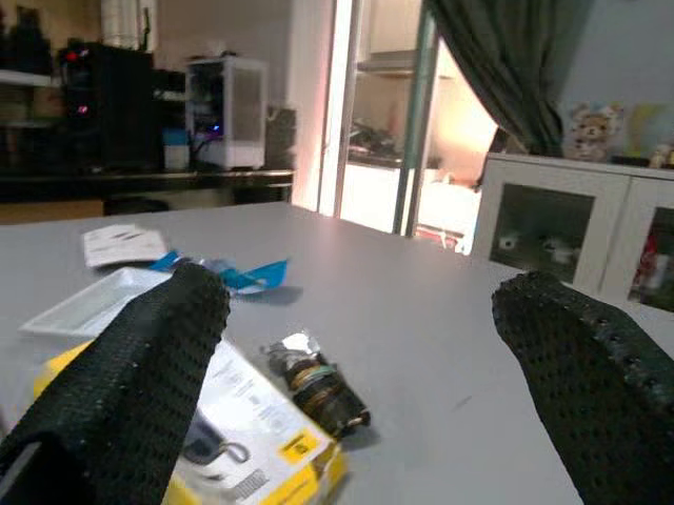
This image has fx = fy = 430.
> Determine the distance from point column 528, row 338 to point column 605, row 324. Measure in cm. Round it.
2 cm
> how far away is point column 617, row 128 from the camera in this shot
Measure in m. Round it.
1.11 m
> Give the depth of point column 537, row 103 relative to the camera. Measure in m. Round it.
1.24 m
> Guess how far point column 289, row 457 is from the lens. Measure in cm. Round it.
23 cm
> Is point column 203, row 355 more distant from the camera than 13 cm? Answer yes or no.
No
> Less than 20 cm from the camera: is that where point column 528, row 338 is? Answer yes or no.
Yes
